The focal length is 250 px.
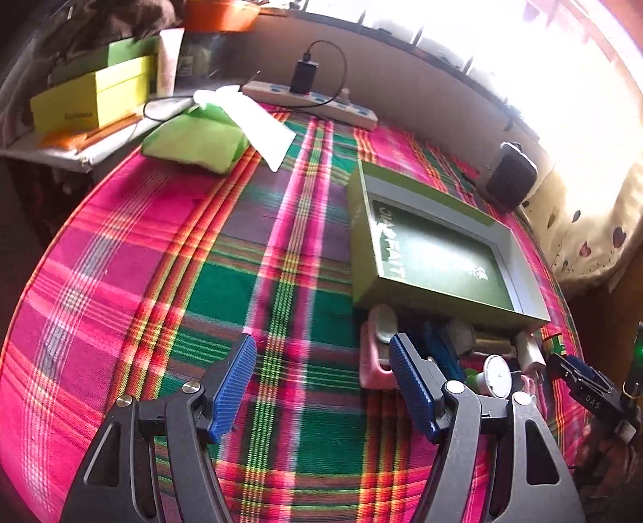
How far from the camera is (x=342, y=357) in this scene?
0.142 m

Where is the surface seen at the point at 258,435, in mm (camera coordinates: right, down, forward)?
(-32, 81, 102)

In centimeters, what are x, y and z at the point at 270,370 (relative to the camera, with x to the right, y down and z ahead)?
(-2.7, 5.3, 12.5)

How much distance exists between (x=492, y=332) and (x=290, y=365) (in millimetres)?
185

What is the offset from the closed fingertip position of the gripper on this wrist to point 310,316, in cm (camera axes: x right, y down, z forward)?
(-0.6, -0.8, 2.1)

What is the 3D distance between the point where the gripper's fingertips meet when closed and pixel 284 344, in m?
0.022

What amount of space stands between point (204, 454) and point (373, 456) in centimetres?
10.1

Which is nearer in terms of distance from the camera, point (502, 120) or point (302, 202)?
point (302, 202)

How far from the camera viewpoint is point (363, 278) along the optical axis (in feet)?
0.506

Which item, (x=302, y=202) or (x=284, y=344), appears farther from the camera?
(x=302, y=202)

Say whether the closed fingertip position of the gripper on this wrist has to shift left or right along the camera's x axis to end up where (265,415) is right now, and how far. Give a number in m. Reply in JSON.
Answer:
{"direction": "left", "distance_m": 0.028}

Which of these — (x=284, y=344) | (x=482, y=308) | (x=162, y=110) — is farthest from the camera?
(x=162, y=110)

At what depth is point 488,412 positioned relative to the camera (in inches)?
2.37

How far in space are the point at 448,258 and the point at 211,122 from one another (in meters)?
0.258

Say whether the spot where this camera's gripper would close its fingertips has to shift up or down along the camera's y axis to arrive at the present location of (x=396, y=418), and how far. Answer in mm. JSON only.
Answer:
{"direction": "down", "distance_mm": 52}

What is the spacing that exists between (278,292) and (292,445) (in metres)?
0.092

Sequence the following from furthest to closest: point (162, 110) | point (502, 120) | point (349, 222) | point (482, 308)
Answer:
point (502, 120) → point (162, 110) → point (349, 222) → point (482, 308)

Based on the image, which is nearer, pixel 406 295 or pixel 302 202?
pixel 406 295

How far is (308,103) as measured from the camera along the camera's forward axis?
0.363 meters

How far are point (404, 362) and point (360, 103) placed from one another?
60.4 centimetres

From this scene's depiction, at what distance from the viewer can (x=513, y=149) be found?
1.065 feet

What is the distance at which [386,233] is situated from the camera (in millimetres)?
219

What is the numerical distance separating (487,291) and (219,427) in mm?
267

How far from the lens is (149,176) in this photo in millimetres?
180

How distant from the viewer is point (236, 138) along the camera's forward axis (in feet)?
0.591

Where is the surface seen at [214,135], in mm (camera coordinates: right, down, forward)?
(-91, -118, 173)

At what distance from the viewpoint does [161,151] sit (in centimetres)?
17.0
